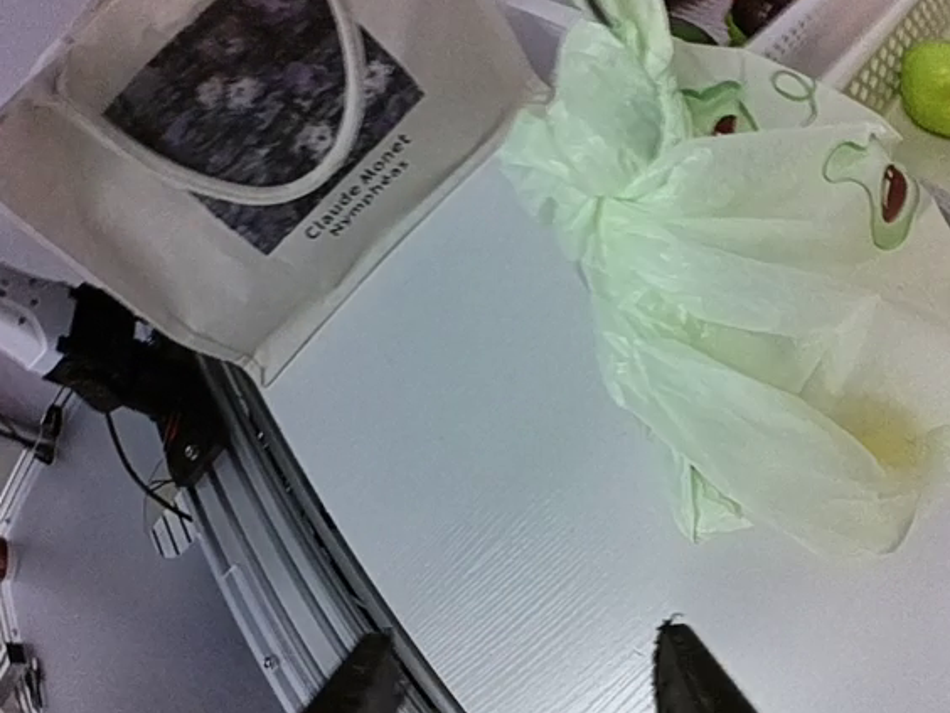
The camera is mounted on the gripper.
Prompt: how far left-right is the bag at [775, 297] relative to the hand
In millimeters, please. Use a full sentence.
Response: The horizontal offset in the image from the tool tip to the bag at [775, 297] is 78 mm right.

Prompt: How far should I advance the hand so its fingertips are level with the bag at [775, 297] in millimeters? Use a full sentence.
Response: Moving straight along its axis, the tool tip reaches the level of the bag at [775, 297] after 96 mm.

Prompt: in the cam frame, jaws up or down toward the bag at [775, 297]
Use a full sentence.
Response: In the wrist camera frame, the gripper points at the bag at [775, 297] by going up.

